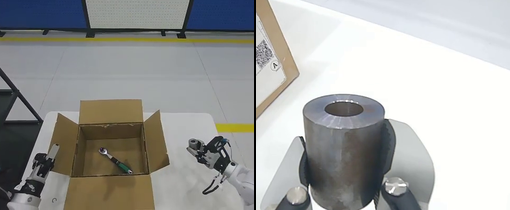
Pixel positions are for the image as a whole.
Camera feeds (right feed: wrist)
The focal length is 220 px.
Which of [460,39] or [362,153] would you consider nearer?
[362,153]

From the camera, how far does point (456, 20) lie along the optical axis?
1.44 m

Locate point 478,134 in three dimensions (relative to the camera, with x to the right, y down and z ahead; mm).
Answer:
(109, 36, 270)

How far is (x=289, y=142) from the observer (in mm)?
274

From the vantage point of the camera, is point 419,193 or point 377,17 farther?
point 377,17

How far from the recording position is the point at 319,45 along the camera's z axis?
1.233 ft

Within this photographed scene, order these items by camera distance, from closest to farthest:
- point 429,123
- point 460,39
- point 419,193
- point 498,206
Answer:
point 419,193
point 498,206
point 429,123
point 460,39

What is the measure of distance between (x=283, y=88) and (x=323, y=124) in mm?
270

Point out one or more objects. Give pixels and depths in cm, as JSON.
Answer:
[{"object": "steel cylinder", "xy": [340, 134], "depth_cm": 8.6}]

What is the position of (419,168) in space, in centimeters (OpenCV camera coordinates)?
(1.4, 2.6, 9.1)

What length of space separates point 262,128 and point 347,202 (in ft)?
0.80

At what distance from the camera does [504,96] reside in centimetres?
29.9

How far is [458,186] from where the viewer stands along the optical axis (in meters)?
0.24

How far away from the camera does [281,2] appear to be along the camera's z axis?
1.545ft

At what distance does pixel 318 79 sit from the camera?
0.33m

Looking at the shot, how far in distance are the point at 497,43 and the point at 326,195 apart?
1.41 metres

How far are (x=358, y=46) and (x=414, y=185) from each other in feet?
1.02

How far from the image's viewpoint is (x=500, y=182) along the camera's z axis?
23.8 centimetres
